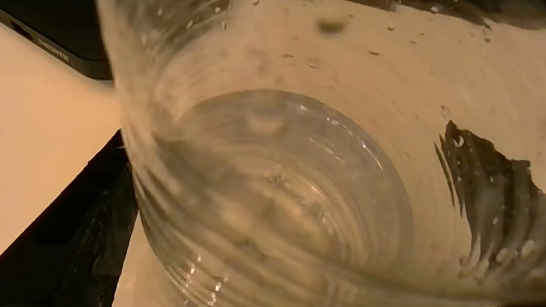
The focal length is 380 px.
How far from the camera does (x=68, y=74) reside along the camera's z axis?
0.663ft

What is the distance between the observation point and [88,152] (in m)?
0.179

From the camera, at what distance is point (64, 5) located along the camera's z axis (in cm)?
19.6

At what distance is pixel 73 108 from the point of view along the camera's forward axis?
0.626ft

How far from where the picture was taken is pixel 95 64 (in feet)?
0.613

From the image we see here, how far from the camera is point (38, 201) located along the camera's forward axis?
6.35 inches

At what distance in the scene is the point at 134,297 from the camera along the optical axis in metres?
0.149

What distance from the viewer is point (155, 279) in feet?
0.499

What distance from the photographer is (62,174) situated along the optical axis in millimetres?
170
